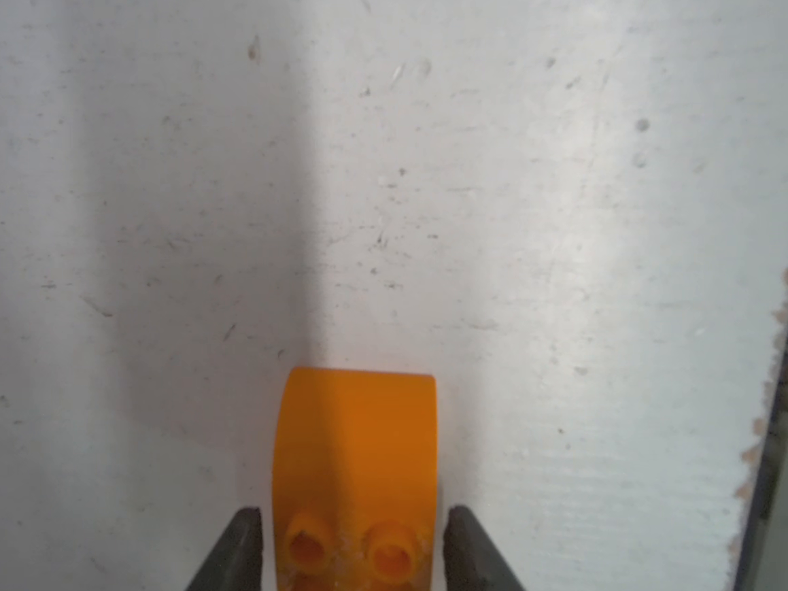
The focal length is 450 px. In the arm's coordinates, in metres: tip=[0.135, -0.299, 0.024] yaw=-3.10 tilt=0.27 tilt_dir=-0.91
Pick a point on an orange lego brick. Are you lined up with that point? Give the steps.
Orange lego brick: at (355, 456)
Going straight down, the gripper lands at: (331, 519)
Gap right in the image ≈ 0.006 m
Gap up in the image ≈ 0.022 m
Image right, in the arm's axes = (cos(yaw), sin(yaw)) = (cos(-3.10), sin(-3.10)) = (-0.999, -0.042)
Image up, in the arm's axes = (-sin(yaw), cos(yaw)) = (0.042, -0.999)
Move = gap right × image right + gap up × image up = 0.006 × (-0.999, -0.042) + 0.022 × (0.042, -0.999) = (-0.005, -0.022) m
Goal = tip + move = (0.135, -0.299) + (-0.005, -0.022) = (0.130, -0.321) m
Distance to move = √((-0.005)² + (-0.022)²) = 0.023 m
Lined up (within 0.02 m)? 0.023 ≥ 0.02, so no
